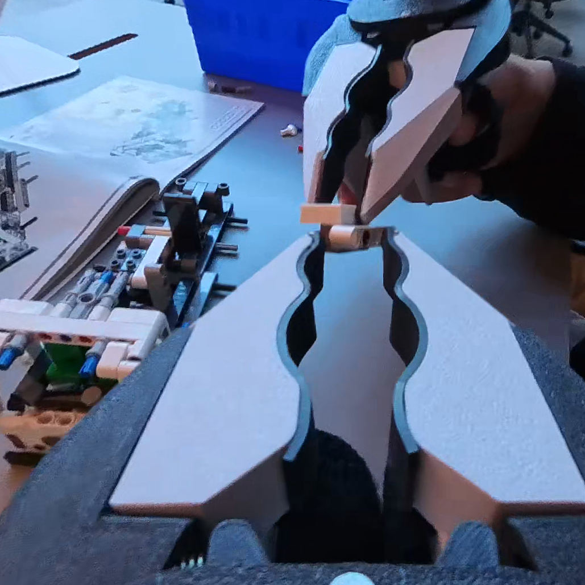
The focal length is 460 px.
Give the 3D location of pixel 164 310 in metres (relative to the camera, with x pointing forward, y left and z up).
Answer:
(0.257, 0.065, -0.009)

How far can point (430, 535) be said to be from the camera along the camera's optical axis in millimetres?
189

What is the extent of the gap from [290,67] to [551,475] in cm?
53.7

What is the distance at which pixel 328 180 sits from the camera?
0.176 metres

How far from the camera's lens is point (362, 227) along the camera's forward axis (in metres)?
0.151

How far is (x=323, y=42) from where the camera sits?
225 mm

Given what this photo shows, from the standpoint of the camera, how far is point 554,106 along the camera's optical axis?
27.1 cm

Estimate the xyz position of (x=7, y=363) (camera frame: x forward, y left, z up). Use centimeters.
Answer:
(19.5, 10.6, -2.7)

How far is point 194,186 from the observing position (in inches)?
13.85

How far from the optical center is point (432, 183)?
19.9cm

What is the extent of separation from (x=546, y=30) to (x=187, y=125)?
3.510 metres

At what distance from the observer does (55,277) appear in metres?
0.311

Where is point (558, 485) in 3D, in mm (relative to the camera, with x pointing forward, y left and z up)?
(61, -39, -28)

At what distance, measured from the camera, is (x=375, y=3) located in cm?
21.9
